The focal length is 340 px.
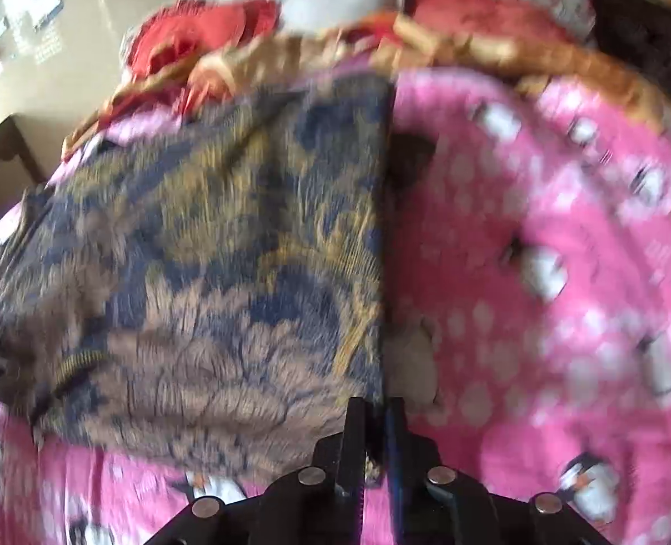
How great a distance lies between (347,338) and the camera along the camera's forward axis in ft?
0.447

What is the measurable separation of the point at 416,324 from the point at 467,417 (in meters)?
0.051

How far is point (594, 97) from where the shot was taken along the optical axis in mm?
292

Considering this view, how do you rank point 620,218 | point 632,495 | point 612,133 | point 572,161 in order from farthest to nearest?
point 612,133
point 572,161
point 620,218
point 632,495

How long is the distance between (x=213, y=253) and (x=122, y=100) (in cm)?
35.8

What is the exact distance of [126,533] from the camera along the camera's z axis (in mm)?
118

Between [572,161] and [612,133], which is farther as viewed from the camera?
[612,133]

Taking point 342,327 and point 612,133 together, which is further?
point 612,133

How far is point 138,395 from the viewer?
0.148 m

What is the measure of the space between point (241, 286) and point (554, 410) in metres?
0.163

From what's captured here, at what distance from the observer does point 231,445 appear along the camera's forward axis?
13.2cm

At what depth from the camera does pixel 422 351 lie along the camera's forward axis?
0.153 metres

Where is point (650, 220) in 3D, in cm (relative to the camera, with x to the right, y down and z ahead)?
(22.6, -5.0, 17.0)

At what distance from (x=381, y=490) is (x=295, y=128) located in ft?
0.633

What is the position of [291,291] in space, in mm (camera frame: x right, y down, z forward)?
(-20, 8, 154)

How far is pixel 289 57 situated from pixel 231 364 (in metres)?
0.345

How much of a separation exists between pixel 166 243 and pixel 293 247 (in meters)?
0.080

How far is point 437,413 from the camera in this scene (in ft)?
0.452

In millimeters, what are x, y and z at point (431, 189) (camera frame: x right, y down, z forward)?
(58, -53, 203)

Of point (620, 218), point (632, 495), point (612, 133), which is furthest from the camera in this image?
point (612, 133)

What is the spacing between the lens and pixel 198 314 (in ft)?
0.528

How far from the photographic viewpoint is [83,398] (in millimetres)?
146

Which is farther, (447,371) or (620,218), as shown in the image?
(620,218)
